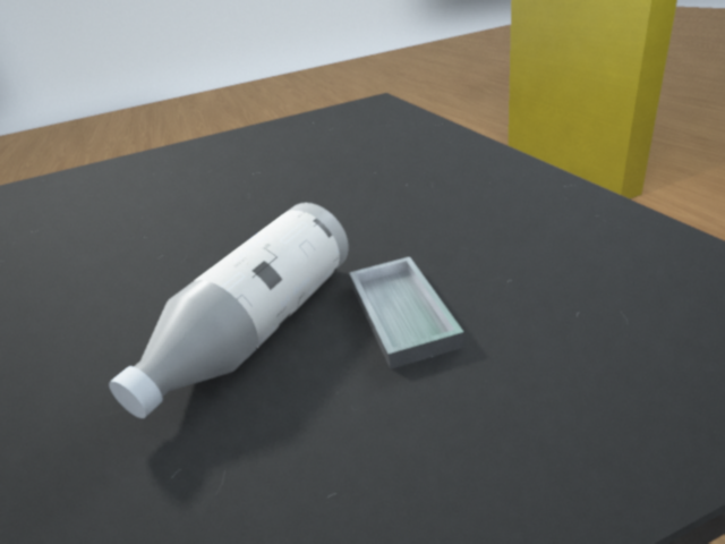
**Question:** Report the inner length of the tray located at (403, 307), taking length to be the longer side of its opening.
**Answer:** 0.100 m

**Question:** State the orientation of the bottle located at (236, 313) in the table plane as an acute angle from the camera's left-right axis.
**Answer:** 60 degrees

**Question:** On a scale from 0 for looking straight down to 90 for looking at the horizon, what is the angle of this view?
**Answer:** 57 degrees

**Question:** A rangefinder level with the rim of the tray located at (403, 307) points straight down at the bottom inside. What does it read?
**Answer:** 0.010 m

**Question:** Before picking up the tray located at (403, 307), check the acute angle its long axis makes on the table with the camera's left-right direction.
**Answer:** 75 degrees

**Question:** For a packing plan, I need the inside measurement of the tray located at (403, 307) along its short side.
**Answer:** 0.045 m

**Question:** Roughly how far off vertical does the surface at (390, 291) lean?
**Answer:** 90 degrees

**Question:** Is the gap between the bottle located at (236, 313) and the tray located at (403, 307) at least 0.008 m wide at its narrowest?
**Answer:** Yes

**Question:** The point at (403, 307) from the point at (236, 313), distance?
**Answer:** 0.129 m

